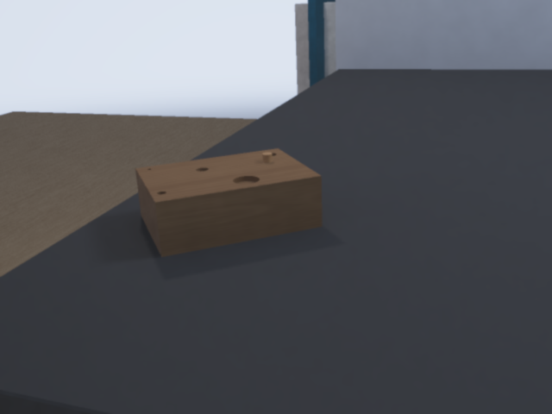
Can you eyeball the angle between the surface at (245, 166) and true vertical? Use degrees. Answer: 90
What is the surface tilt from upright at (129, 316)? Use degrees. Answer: 90
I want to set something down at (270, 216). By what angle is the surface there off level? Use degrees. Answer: 90
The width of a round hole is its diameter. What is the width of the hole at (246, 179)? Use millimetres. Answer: 32
